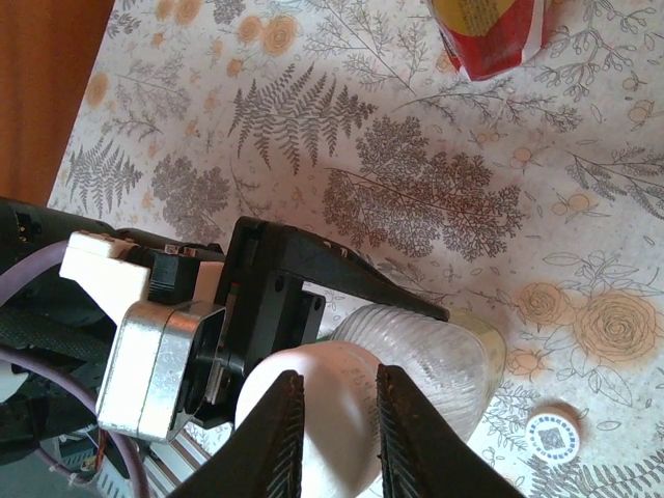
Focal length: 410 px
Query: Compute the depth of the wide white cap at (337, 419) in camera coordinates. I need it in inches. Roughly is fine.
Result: It's roughly 4 inches from the lens.
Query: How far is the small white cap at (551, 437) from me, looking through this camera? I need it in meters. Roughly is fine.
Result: Around 0.24 meters.
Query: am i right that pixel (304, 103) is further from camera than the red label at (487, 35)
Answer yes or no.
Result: Yes.
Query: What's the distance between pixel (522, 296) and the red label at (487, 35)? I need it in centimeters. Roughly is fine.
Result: Roughly 16 centimeters in a straight line.
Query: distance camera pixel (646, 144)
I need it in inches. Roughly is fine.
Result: Somewhere near 9 inches.
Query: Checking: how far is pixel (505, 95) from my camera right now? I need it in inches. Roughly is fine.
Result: Approximately 11 inches.
